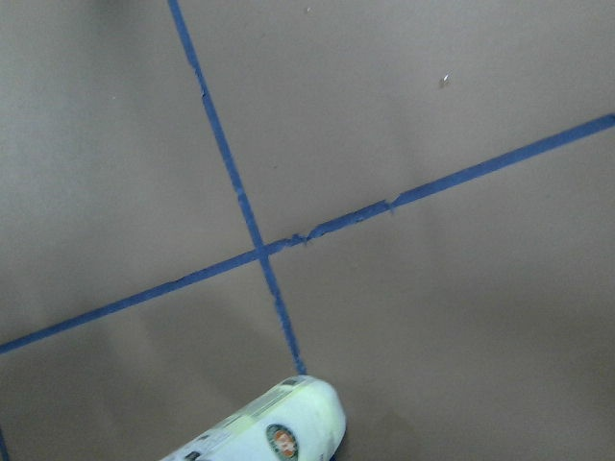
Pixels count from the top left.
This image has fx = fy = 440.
Along the optical axis, the surface at 161,76 is offset behind the surface at 549,191 by 9 centimeters.
For the surface at 571,376 versus the surface at 266,94, closer to the camera is the surface at 571,376.
The depth of the surface at 455,162 is 37 centimeters.
From the lens, the surface at 467,76 is about 36 centimeters away.
Relative to the camera, the surface at 328,224 sits at a depth of 40 centimeters.
A straight line from the surface at 571,376 to the surface at 467,76 would be 25 centimeters long.
